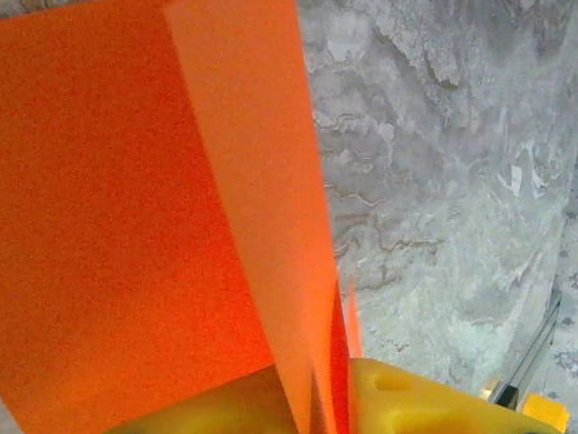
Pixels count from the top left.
What distance separates the spot at pixel (64,68) from the camera? Give it in centimeters. A rough figure will do. Answer in JSON.
Answer:
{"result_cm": 8}
how far is it the spot at pixel (409,318) to the spot at pixel (465,61)
Give it in centimeters. A rough figure will do. Answer in JSON.
Answer:
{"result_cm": 12}
Could you work out the distance between the spot at pixel (64,68) and the spot at pixel (277,404)? Give it in centimeters. A rough figure will do. Answer in JSON.
Answer:
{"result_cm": 6}
Compute the depth of the spot at pixel (409,318) in camera coordinates. Give it in centimeters. A rough figure will do. Answer in JSON.
Answer:
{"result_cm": 24}
What's the range from the camera to the spot at pixel (465,61)? Give it in centimeters. A rough figure will do. Answer in JSON.
Answer:
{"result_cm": 22}
I want the one farther from the camera, the spot at pixel (292,88) or the spot at pixel (277,404). Answer in JSON.
Answer:
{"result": "spot at pixel (292,88)"}
What distance is the spot at pixel (132,338) from the camera at? Give it in centimeters. A rough figure will do. Answer in JSON.
Answer:
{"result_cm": 11}
